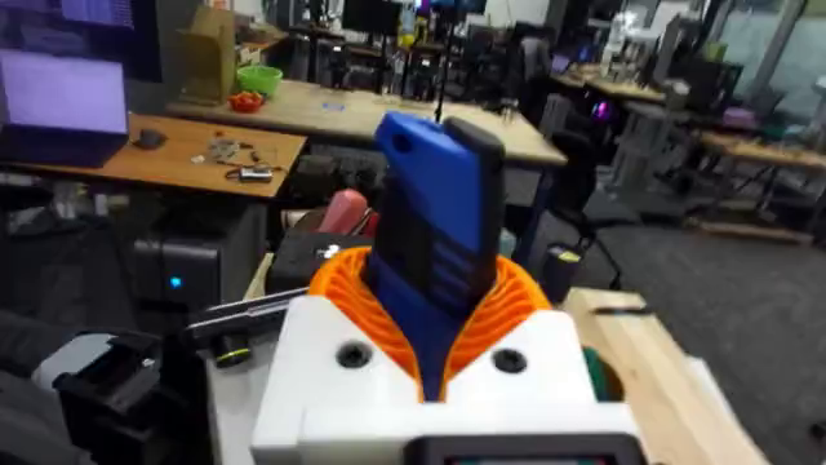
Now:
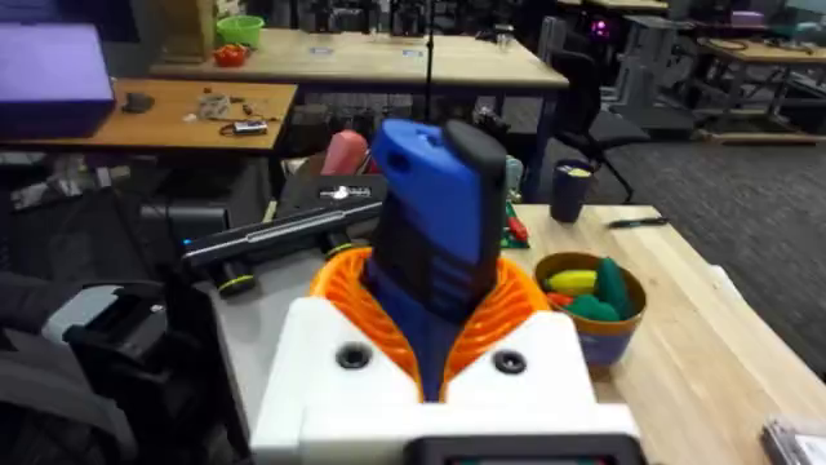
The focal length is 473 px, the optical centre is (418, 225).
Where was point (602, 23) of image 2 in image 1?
[602, 106]
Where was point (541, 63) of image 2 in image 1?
[542, 139]
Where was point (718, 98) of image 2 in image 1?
[708, 189]
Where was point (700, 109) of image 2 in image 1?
[691, 197]
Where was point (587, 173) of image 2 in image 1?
[577, 257]
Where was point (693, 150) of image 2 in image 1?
[683, 237]
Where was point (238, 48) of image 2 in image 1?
[254, 96]
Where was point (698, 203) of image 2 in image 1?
[685, 290]
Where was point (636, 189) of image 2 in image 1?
[625, 271]
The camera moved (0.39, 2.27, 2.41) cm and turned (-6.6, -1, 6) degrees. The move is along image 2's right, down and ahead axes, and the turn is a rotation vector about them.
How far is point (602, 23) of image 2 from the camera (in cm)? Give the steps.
Match in image 1: (602, 106)
Lens distortion: small
With the camera's turn undone = (602, 106) rotated by (6.6, 1, -6) degrees = (602, 25)
Shift in y = 25 − 23 = 2 px, too small to triangulate
Depth ≈ 420.9 cm
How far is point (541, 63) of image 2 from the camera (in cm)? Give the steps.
Match in image 1: (542, 139)
Lens distortion: small
With the camera's turn undone = (542, 139) rotated by (6.6, 1, -6) degrees = (542, 67)
Shift in y = 67 − 63 = 4 px, too small to triangulate
Depth ≈ 230.9 cm
